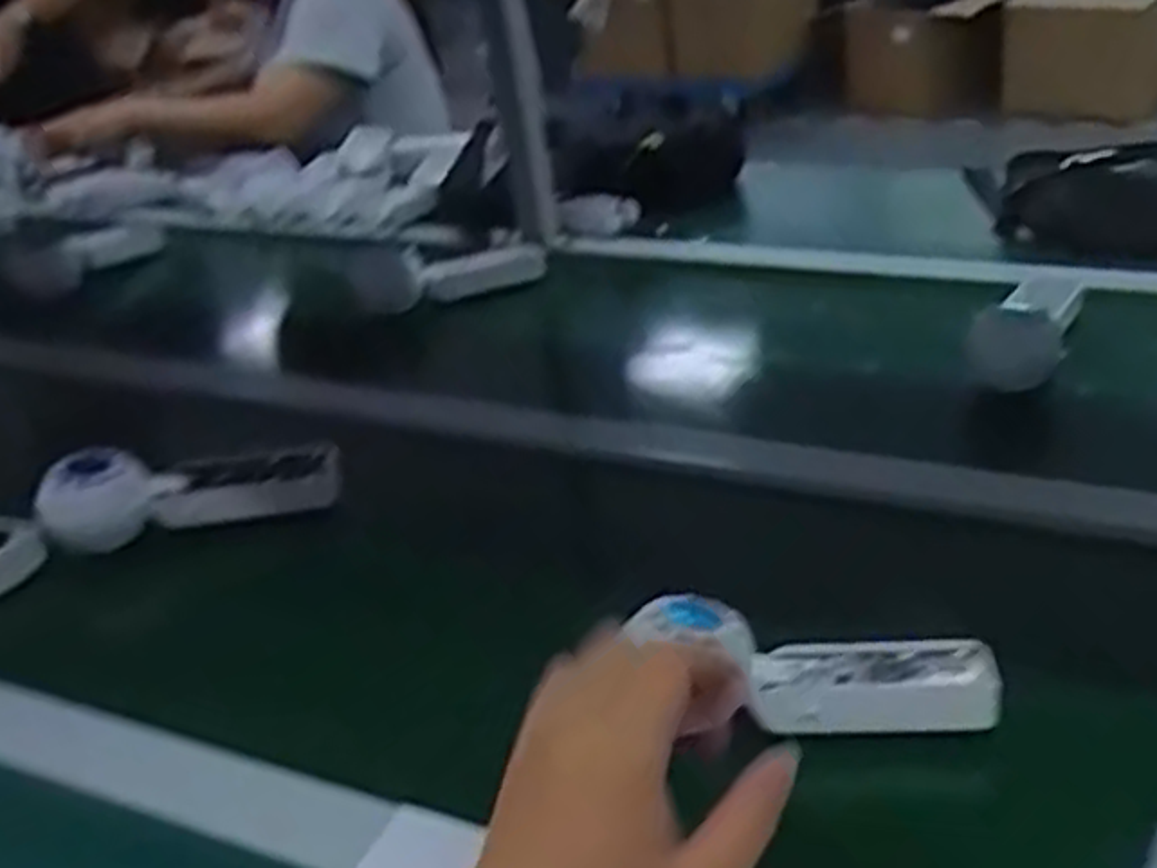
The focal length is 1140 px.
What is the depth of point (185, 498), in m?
0.71
